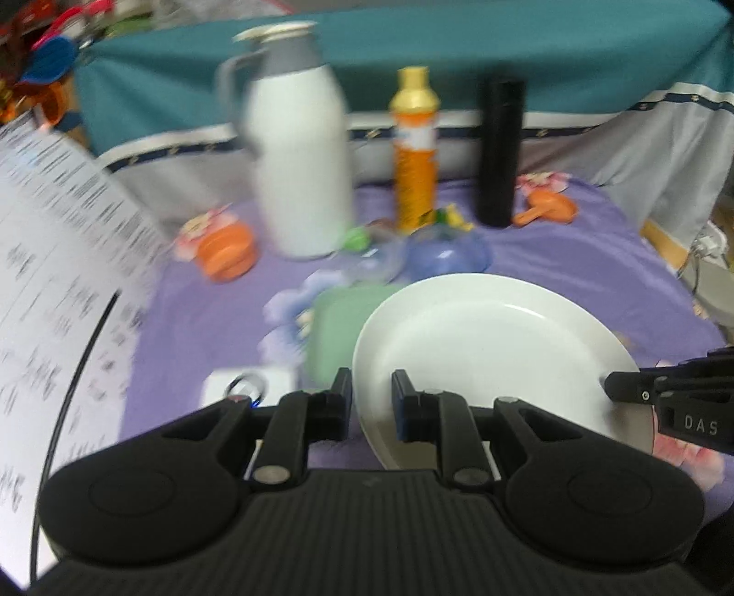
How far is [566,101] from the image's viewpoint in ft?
1.333

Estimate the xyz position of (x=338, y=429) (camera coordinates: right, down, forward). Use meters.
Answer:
(-0.010, 0.043, 0.101)

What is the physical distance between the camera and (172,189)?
55.5 centimetres

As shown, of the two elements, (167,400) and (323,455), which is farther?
(167,400)

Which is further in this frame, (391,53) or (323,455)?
(391,53)

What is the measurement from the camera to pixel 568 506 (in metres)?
0.046

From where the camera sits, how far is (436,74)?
0.404m

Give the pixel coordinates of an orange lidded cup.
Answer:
[225, 250]

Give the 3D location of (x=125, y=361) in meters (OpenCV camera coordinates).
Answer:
(-0.347, 0.096, 0.386)

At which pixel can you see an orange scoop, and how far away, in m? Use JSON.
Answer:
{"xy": [548, 209], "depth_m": 0.523}

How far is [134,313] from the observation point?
17.41 inches

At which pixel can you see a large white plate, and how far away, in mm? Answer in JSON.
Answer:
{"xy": [491, 349], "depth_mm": 187}

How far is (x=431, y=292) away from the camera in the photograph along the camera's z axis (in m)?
0.207

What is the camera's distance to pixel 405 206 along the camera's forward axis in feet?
1.486

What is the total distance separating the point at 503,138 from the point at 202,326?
477 mm

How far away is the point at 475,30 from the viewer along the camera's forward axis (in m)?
0.355

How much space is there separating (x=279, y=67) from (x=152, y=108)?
1.077 ft

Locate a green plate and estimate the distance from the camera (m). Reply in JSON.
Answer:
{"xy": [340, 326], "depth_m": 0.390}

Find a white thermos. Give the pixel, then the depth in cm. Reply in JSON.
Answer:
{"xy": [298, 165], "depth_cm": 39.0}

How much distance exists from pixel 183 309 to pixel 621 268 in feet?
2.136

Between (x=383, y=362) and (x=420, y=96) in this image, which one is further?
(x=420, y=96)

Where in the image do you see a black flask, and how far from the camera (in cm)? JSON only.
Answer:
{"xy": [498, 151], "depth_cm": 42.3}

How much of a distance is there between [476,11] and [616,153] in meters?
0.423
